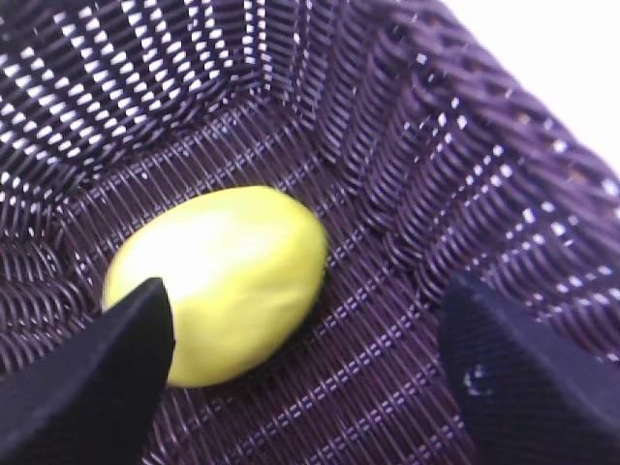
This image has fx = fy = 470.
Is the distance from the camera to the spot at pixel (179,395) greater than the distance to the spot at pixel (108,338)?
Yes.
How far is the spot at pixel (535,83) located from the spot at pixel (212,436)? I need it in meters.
Approx. 0.227 m.
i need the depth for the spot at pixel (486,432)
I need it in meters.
Approx. 0.098 m.
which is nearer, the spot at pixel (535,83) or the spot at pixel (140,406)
The spot at pixel (140,406).
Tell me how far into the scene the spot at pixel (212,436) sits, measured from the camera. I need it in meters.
Approx. 0.199 m.
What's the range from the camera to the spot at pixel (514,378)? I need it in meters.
Approx. 0.085 m.
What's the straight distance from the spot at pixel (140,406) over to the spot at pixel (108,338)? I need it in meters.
Approx. 0.022 m.
